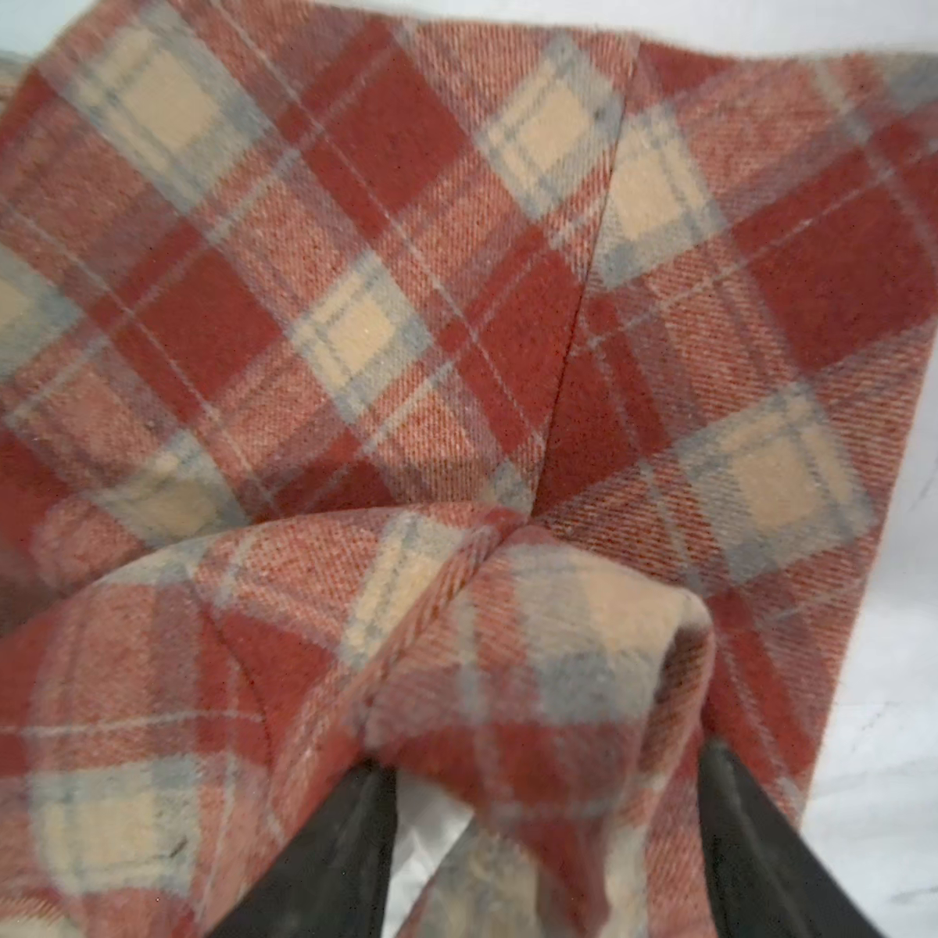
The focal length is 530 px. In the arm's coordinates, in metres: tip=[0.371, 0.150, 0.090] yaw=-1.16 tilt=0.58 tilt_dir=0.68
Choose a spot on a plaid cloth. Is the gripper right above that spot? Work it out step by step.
Plaid cloth: at (370, 373)
Going straight down, the gripper lands at: (587, 666)
Offset right in the picture ≈ -0.072 m
Offset up in the picture ≈ 0.087 m
Picture right, in the arm's axes = (cos(yaw), sin(yaw)) = (cos(-1.16), sin(-1.16)) = (0.399, -0.917)
Picture up, in the arm's axes = (-sin(yaw), cos(yaw)) = (0.917, 0.399)
Move = offset right × picture right + offset up × picture up = -0.072 × (0.399, -0.917) + 0.087 × (0.917, 0.399) = (0.051, 0.101) m
Target = tip + move = (0.371, 0.150) + (0.051, 0.101) = (0.422, 0.251) m
Distance to move = √(0.051² + 0.101²) = 0.113 m
Lined up (within 0.02 m)? 0.113 ≥ 0.02, so no
